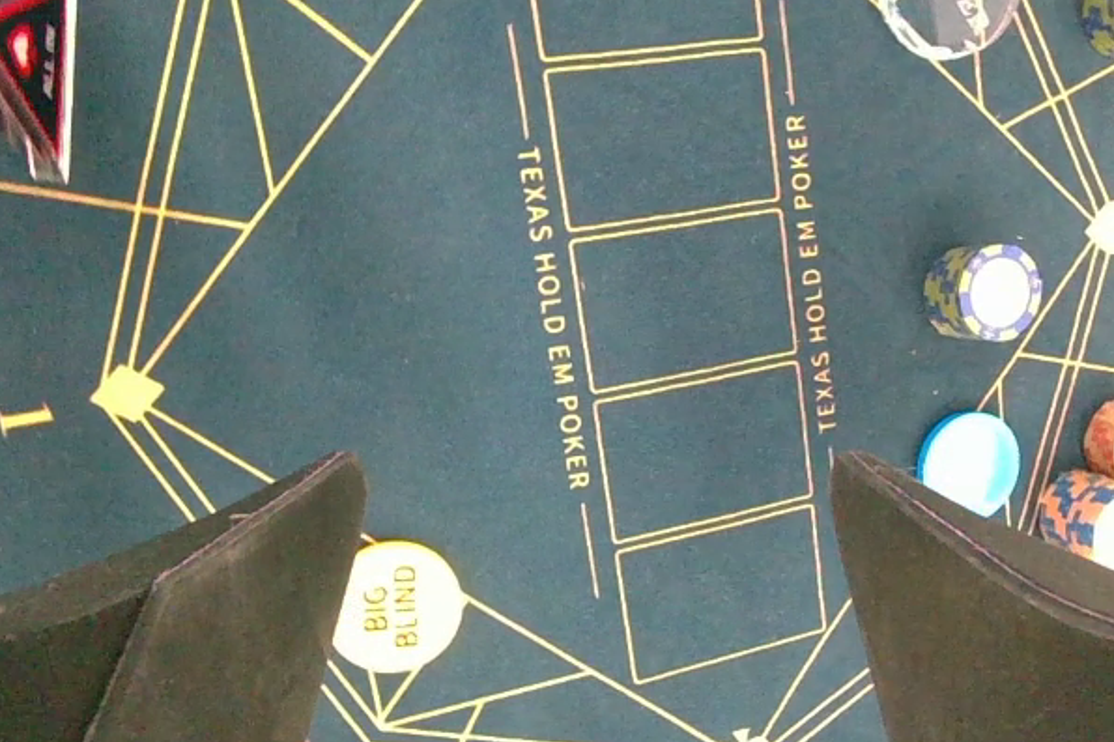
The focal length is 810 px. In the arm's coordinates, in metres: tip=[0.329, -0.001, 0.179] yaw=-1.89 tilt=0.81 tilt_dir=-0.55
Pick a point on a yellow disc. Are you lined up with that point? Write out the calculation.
Yellow disc: at (402, 612)
Where the gripper would land if lowered vertically: (503, 372)
Gap right in the picture ≈ -0.039 m
Gap up in the picture ≈ -0.090 m
Picture right, in the arm's axes = (cos(yaw), sin(yaw)) = (cos(-1.89), sin(-1.89)) = (-0.314, -0.949)
Picture up, in the arm's axes = (-sin(yaw), cos(yaw)) = (0.949, -0.314)
Move = gap right · picture right + gap up · picture up = -0.039 · (-0.314, -0.949) + (-0.090) · (0.949, -0.314) = (-0.073, 0.065) m
New position = tip + move = (0.329, -0.001) + (-0.073, 0.065) = (0.256, 0.064) m
Length of the move = √((-0.073)² + 0.065²) = 0.098 m
Lined up (within 0.02 m)? 0.098 ≥ 0.02, so no
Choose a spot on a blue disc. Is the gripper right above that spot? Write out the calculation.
Blue disc: at (969, 458)
Where the gripper would land if lowered vertically: (503, 372)
Gap right in the picture ≈ 0.205 m
Gap up in the picture ≈ -0.042 m
Picture right, in the arm's axes = (cos(yaw), sin(yaw)) = (cos(-1.89), sin(-1.89)) = (-0.314, -0.949)
Picture up, in the arm's axes = (-sin(yaw), cos(yaw)) = (0.949, -0.314)
Move = gap right · picture right + gap up · picture up = 0.205 · (-0.314, -0.949) + (-0.042) · (0.949, -0.314) = (-0.104, -0.181) m
New position = tip + move = (0.329, -0.001) + (-0.104, -0.181) = (0.225, -0.182) m
Length of the move = √((-0.104)² + (-0.181)²) = 0.209 m
Lined up (within 0.02 m)? 0.209 ≥ 0.02, so no
